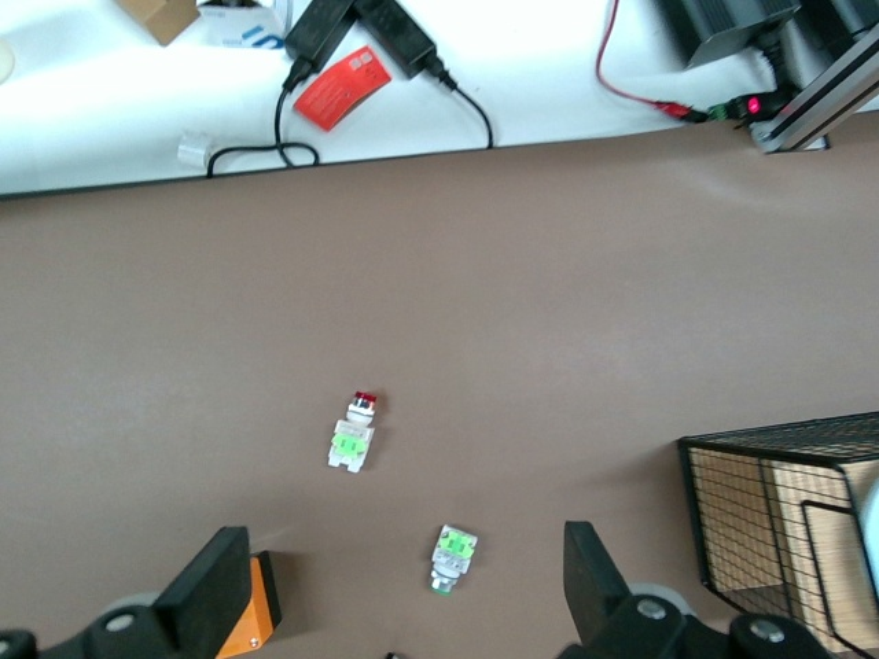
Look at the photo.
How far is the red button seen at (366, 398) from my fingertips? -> The straight-line distance between the gripper tips and the red button seen at (366, 398) is 0.414 meters.
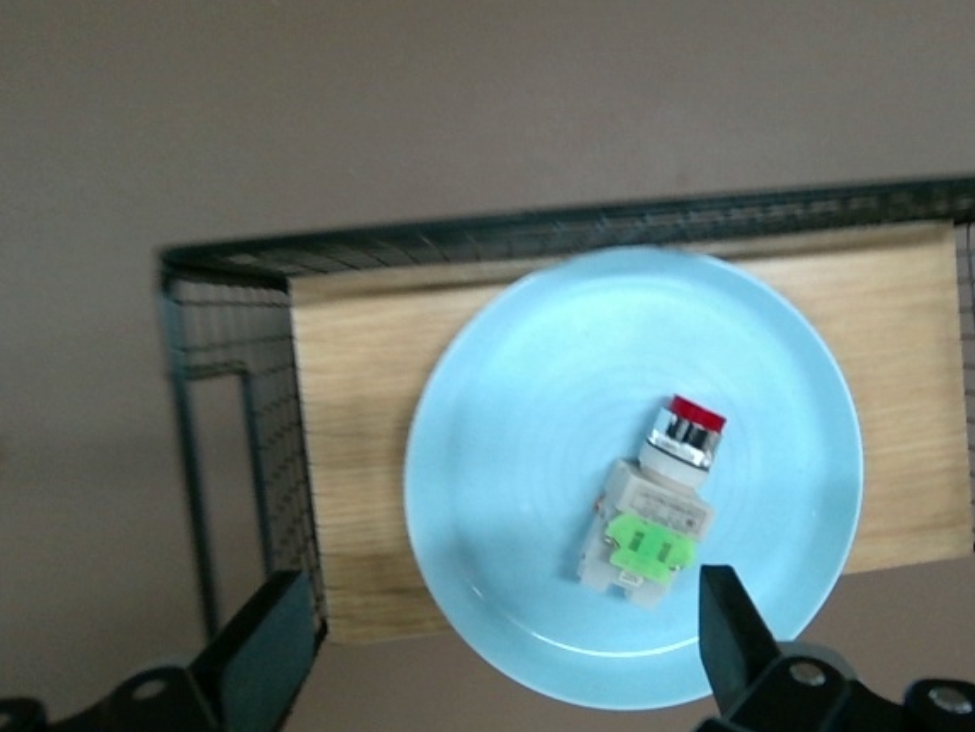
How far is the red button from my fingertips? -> The straight-line distance between the gripper tips and the red button is 0.097 meters.
